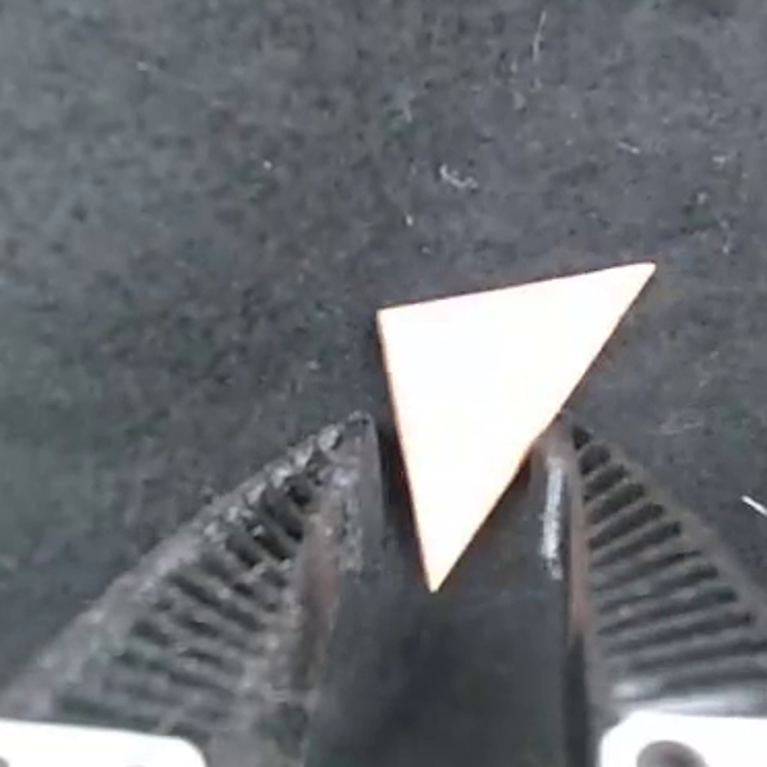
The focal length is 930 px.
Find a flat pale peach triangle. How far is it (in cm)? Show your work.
Position in the image: (482, 371)
Edges: (377, 313), (546, 428)
Size in pixels = sqrt((546 - 377)^2 + (428 - 313)^2) = 204 px
Physical size ≈ 2.6 cm
Depth = focal length * physical size / size in pixels = 930 * 2.6 / 204 = 11.9 cm
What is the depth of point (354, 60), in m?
0.111
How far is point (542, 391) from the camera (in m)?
0.118
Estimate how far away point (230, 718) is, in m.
0.081
